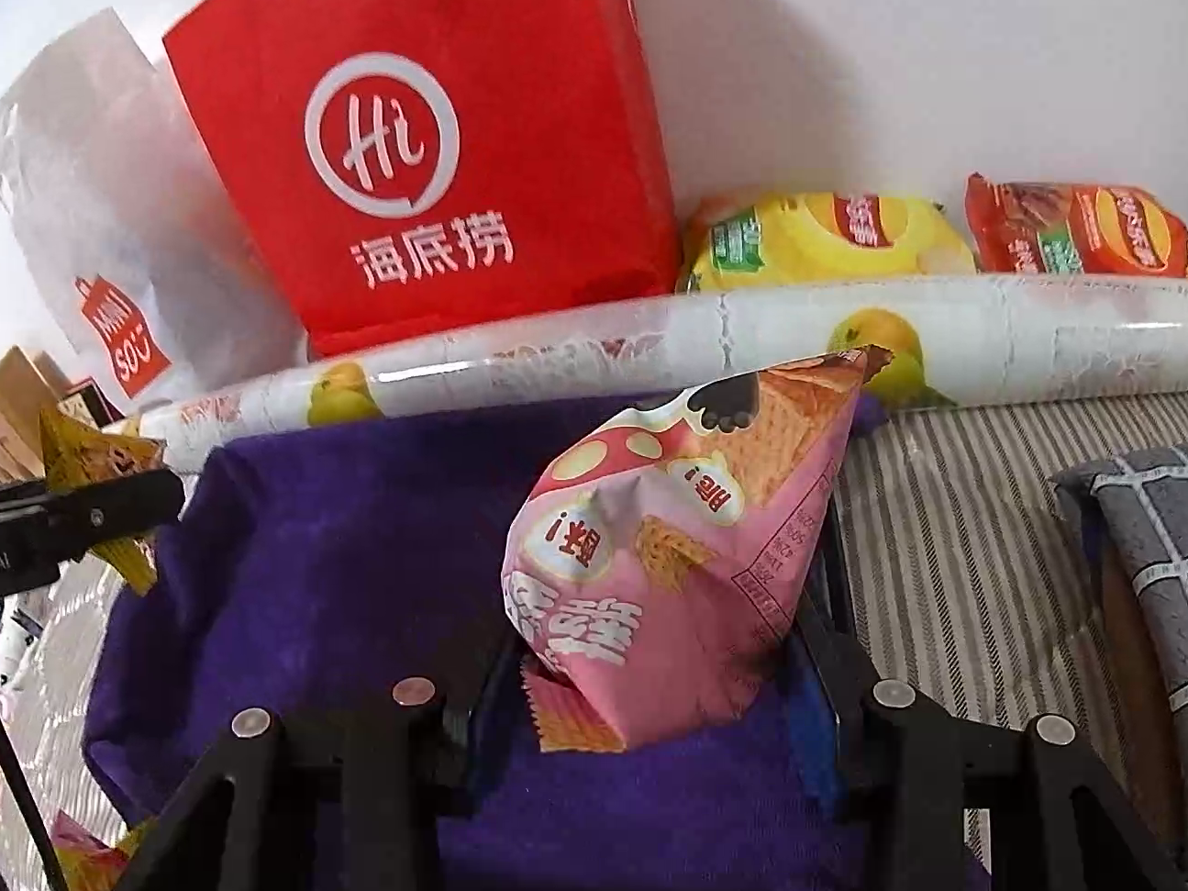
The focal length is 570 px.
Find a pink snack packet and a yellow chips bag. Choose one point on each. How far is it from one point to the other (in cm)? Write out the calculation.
Pink snack packet: pixel (681, 541), depth ≈ 8.9 cm
Yellow chips bag: pixel (827, 239), depth ≈ 27.4 cm
Difference across the image ≈ 14.9 cm
Depth difference = 27.4 − 8.9 = 18.5 cm
Distance = √(difference across the image² + depth difference²) = √(14.9² + 18.5²) = 23.8 cm
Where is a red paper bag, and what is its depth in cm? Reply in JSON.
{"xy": [433, 119], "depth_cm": 20.3}
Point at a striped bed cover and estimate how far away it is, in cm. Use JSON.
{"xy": [965, 514], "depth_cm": 20.7}
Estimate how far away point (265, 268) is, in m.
0.293
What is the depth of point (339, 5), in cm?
15.8
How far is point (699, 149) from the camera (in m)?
0.316
